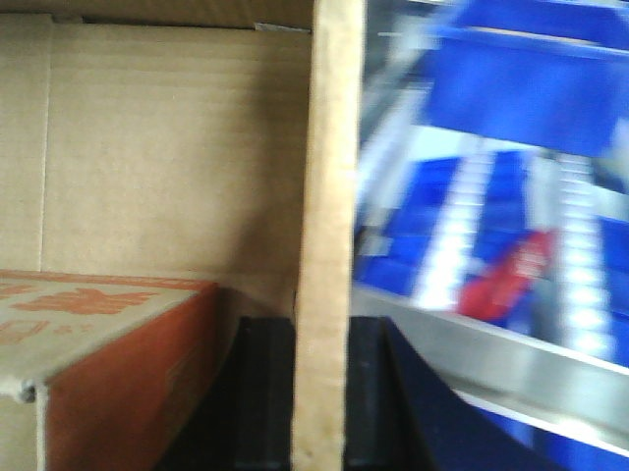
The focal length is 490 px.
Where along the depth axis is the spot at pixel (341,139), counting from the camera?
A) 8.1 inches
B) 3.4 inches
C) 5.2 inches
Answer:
B
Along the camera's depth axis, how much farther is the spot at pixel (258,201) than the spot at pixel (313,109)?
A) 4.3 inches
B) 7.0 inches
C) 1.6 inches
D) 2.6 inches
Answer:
B
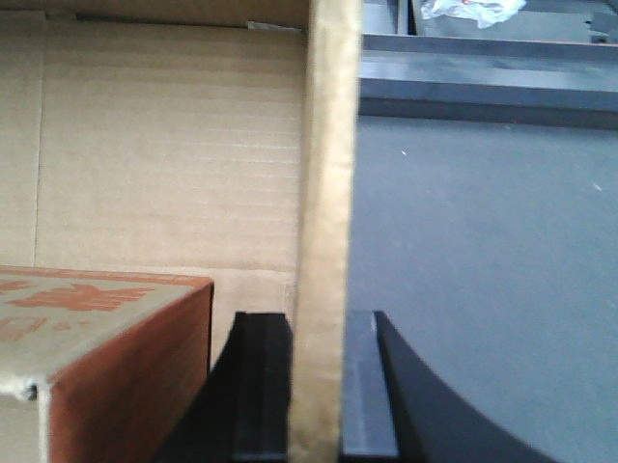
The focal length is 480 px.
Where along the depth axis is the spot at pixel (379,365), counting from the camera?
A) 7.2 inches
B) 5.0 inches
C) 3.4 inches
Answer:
C
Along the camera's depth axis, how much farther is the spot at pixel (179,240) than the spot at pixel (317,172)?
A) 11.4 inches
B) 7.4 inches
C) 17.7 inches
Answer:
B
